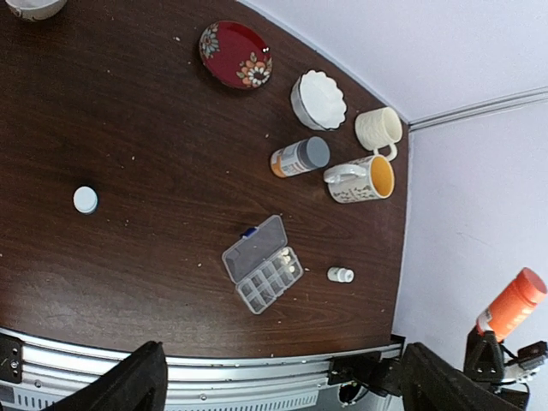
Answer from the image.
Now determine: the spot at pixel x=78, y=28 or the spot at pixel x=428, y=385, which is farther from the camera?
the spot at pixel x=78, y=28

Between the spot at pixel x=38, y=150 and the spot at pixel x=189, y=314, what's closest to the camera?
the spot at pixel x=38, y=150

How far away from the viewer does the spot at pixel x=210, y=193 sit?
~0.461 m

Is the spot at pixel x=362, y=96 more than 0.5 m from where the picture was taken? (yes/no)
yes

